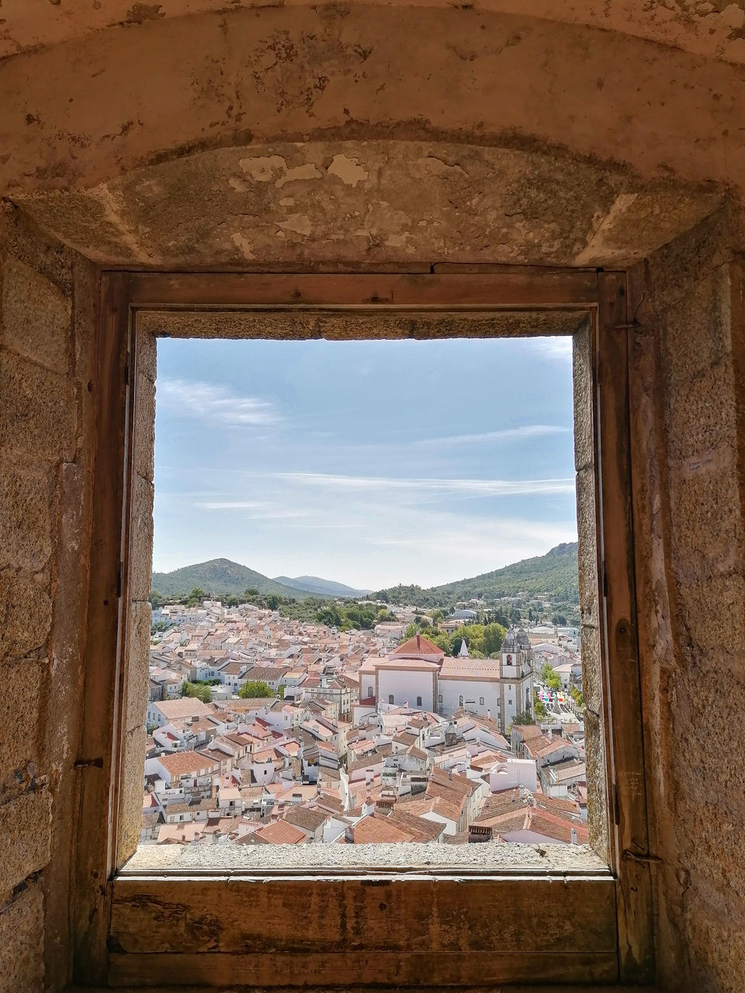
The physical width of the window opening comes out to one hundred seven centimetres.
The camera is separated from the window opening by one hundred seventy-four centimetres.
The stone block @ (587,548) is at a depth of one hundred sixty-three centimetres.
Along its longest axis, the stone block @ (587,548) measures thirty-seven centimetres.
